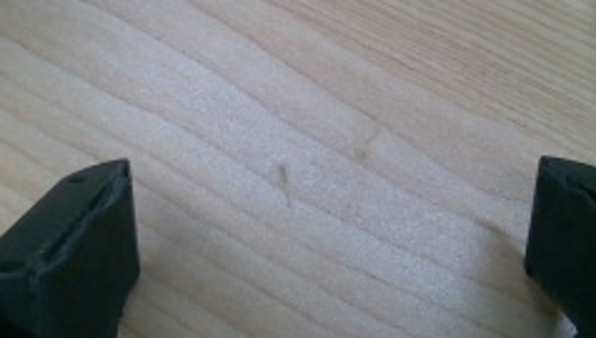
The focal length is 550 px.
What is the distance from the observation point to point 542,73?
0.13 metres

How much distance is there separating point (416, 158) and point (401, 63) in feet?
0.09

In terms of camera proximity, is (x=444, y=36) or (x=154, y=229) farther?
(x=444, y=36)

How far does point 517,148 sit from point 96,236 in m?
0.09

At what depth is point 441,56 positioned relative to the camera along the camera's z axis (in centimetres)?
13.1

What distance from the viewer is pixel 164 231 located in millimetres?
109

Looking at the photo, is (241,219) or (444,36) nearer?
(241,219)

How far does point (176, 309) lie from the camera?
0.336 ft

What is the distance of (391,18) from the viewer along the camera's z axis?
5.36 inches

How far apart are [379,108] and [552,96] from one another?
40 millimetres

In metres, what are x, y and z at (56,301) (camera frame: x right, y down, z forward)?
(-0.027, 0.015, 0.061)

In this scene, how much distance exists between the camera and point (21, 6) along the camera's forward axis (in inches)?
5.37

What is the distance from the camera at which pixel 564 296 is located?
0.272 feet

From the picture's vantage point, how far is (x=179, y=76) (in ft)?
0.42

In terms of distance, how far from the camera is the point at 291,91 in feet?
0.41

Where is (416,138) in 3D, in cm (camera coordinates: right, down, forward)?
(2.6, -0.7, 12.0)

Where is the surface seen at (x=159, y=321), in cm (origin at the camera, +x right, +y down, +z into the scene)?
(-2.6, 2.8, 10.1)

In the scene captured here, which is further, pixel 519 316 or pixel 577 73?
pixel 577 73

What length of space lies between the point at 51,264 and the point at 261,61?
8.0cm

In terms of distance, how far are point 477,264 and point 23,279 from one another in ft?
0.27

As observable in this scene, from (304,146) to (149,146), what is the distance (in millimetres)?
34
